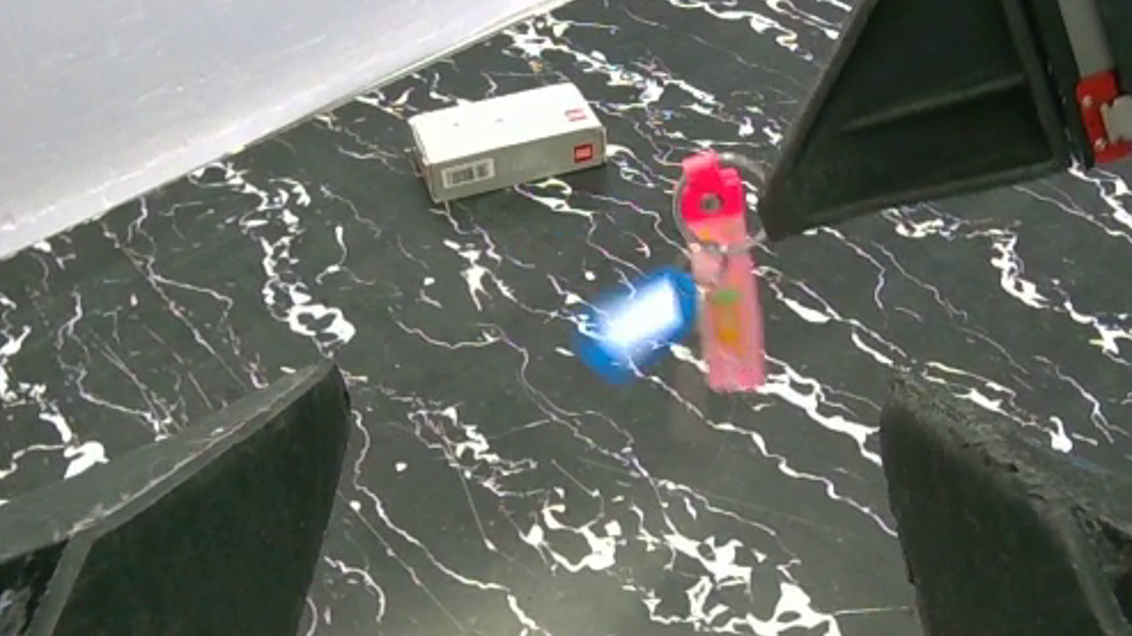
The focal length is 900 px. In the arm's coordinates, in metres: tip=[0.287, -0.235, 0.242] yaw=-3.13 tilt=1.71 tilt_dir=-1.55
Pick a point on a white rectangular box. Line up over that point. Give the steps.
White rectangular box: at (506, 141)
Spot straight below the gripper: below the picture
Offset right in the picture ≈ -0.069 m
Offset up in the picture ≈ 0.369 m
Picture right, in the arm's axes = (cos(yaw), sin(yaw)) = (cos(-3.13), sin(-3.13)) = (-1.000, -0.012)
Picture up, in the arm's axes = (-sin(yaw), cos(yaw)) = (0.012, -1.000)
Move = offset right × picture right + offset up × picture up = -0.069 × (-1.000, -0.012) + 0.369 × (0.012, -1.000) = (0.073, -0.368) m
New position = tip + move = (0.287, -0.235) + (0.073, -0.368) = (0.360, -0.603) m
Distance to move = √(0.073² + (-0.368)²) = 0.375 m
Already lined up (within 0.02 m)? 0.375 ≥ 0.02, so no
